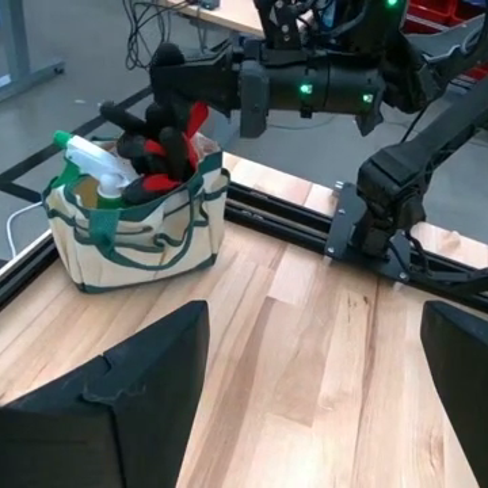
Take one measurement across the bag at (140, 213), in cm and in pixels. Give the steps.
Physical span ≈ 18.5 cm
Edges: (52, 232), (225, 197)
Apparent span = √((225 - 52)² + (232 - 197)²) = 177 px
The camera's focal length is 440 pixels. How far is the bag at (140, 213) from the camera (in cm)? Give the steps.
Depth = focal length · physical span / apparent span = 440 · 18.5 / 177 = 46.0 cm
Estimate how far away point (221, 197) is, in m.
0.508
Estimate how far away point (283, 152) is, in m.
2.681
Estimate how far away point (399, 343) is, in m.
0.553
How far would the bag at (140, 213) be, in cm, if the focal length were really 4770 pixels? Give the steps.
Depth = focal length · physical span / apparent span = 4770 · 18.5 / 177 = 498.6 cm
